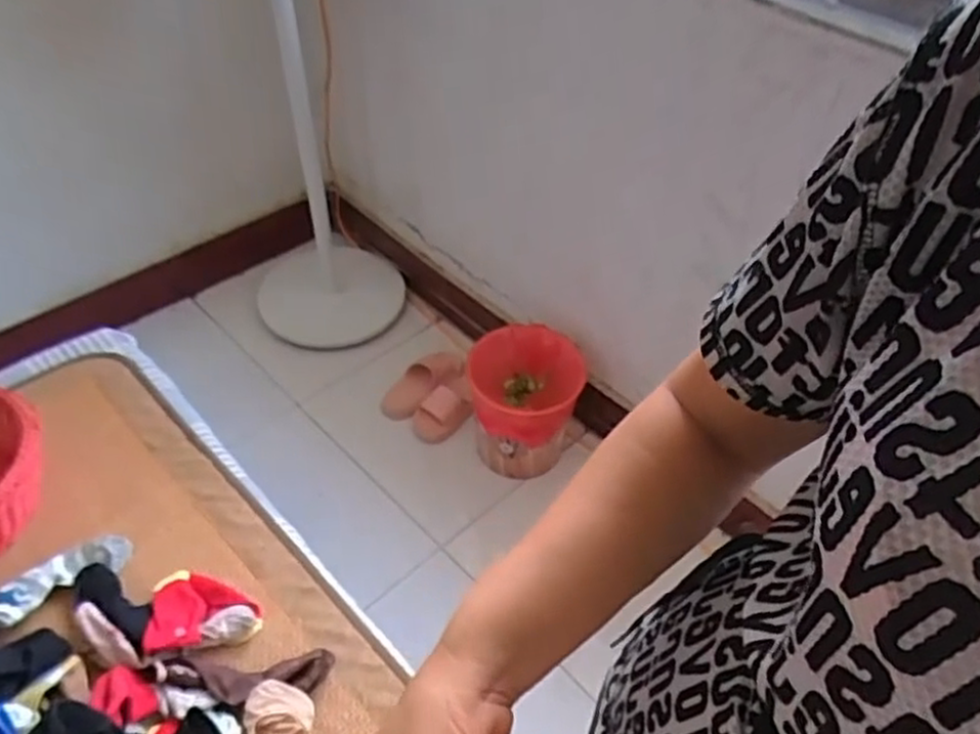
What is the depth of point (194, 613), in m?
0.833
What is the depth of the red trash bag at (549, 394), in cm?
149.5
